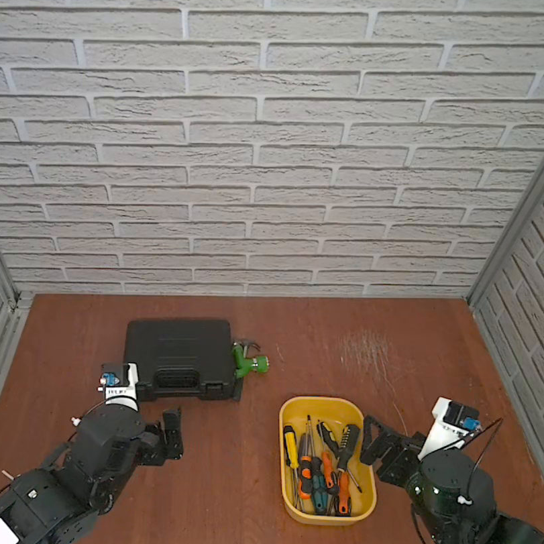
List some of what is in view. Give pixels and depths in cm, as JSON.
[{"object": "green plastic nozzle tool", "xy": [244, 365], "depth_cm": 106.6}]
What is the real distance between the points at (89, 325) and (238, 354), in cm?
37.0
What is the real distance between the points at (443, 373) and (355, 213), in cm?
41.1
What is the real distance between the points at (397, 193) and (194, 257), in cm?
47.7
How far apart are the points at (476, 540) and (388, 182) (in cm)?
74.1
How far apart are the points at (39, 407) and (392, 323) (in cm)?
84.0
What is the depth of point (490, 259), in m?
1.16
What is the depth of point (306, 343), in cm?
114.7
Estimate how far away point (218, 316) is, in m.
1.21
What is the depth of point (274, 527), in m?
0.87
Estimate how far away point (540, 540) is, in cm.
53.6
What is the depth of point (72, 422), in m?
0.52
